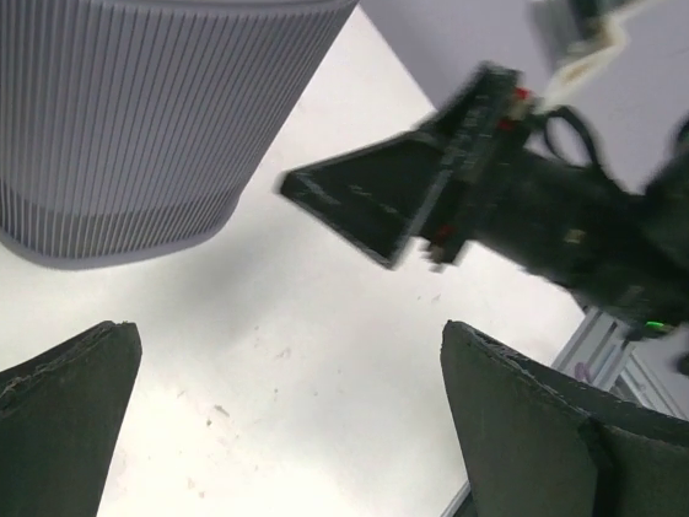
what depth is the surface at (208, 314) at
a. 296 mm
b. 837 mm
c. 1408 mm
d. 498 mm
d.
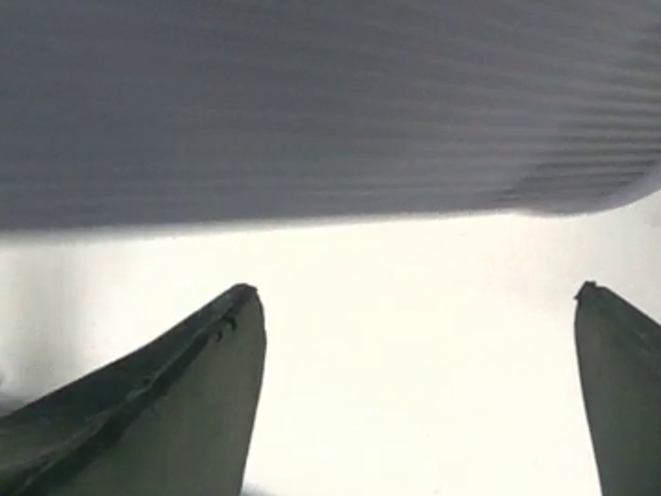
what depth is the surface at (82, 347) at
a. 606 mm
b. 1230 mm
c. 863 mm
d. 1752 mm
a.
